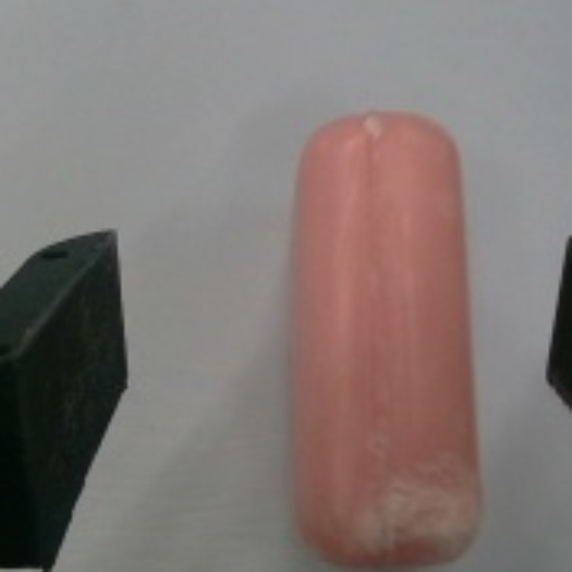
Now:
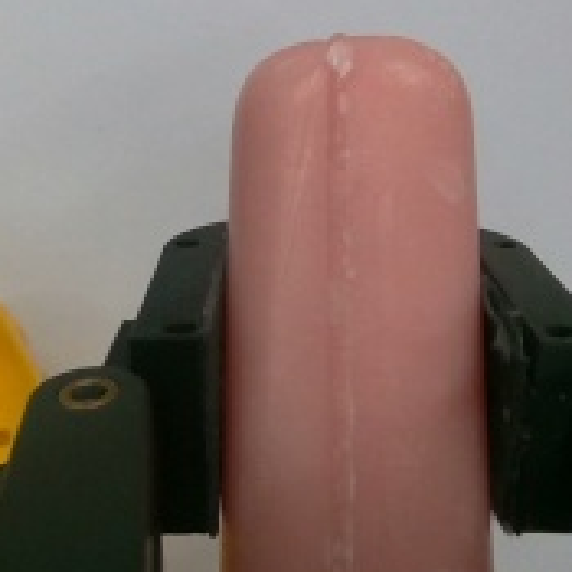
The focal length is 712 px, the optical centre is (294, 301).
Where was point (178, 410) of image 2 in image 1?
on the gripper
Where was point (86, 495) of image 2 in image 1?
on the gripper
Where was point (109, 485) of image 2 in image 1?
on the gripper
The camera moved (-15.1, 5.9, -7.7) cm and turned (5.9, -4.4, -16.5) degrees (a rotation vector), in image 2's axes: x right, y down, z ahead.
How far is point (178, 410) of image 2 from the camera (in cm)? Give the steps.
In image 1: it moves with the camera, so can't triangulate
Estimated depth ≈ 7.8 cm
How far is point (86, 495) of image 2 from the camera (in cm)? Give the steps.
In image 1: it moves with the camera, so can't triangulate
Estimated depth ≈ 6.1 cm
